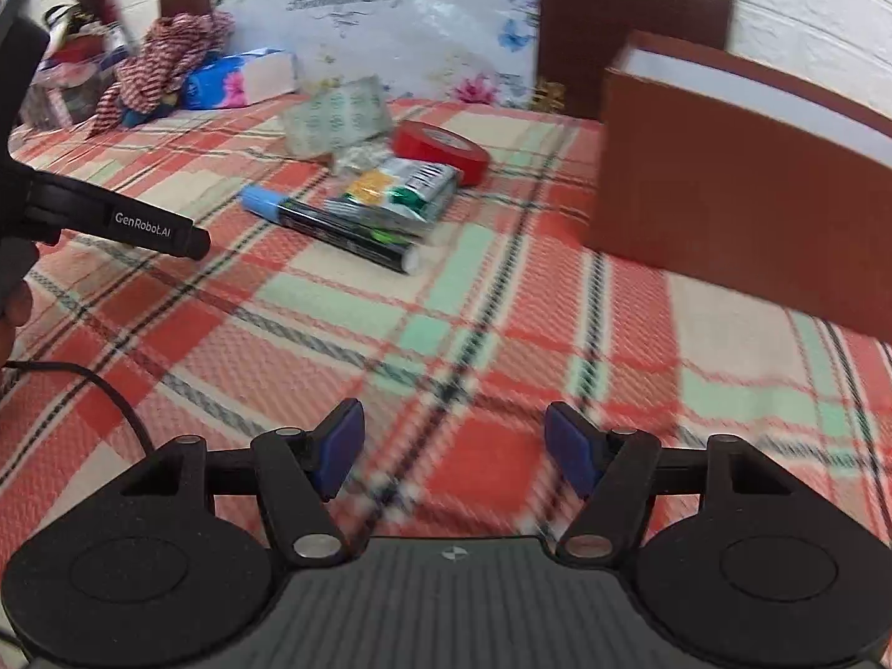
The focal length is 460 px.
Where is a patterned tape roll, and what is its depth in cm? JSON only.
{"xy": [470, 160], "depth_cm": 30.2}
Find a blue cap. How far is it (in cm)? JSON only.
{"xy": [262, 202], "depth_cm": 26.7}
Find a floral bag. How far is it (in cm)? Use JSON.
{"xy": [382, 5], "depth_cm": 46.0}
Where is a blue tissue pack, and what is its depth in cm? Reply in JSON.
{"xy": [241, 80], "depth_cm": 47.3}
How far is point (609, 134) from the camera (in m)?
0.210
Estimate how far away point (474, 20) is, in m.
0.442
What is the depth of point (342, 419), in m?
0.112
